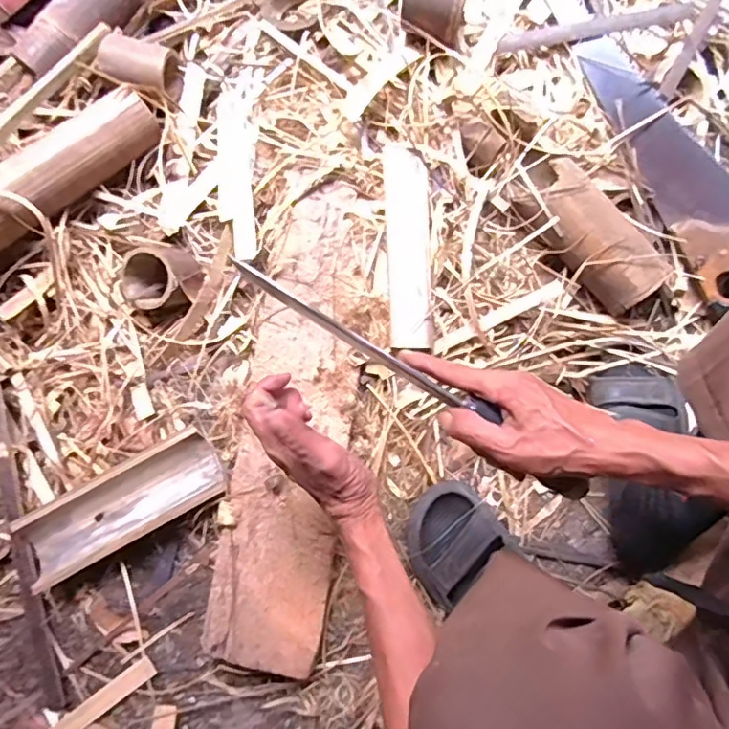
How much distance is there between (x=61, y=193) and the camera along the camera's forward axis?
2.262 feet

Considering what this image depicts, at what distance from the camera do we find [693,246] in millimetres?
651

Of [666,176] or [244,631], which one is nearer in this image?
[244,631]

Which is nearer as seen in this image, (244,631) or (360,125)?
(244,631)

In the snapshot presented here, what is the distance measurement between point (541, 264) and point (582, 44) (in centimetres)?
28.0

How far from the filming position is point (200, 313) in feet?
2.284

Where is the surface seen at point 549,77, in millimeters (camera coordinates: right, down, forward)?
(235, -363, 701)

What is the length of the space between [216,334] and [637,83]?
59.2cm

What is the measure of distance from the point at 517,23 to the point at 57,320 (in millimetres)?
689

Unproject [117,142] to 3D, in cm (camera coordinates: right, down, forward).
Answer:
(-29.6, -26.8, 69.2)

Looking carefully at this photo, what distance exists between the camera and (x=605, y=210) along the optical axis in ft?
2.060

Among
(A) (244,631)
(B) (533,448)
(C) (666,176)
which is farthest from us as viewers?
(C) (666,176)

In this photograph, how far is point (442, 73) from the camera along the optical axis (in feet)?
2.349

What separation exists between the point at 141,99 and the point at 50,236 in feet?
0.640

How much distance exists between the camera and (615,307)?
657 millimetres

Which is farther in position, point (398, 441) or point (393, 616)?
point (398, 441)

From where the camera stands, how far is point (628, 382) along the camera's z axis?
63.7 centimetres

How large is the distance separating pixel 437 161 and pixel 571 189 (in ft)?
0.523

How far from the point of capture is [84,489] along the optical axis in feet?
2.159

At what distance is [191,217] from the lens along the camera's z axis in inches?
28.14

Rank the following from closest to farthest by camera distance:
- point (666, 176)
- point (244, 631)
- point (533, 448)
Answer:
1. point (533, 448)
2. point (244, 631)
3. point (666, 176)

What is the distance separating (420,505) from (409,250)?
28.7cm

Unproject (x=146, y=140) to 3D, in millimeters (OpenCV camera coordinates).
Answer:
(-269, -279, 713)
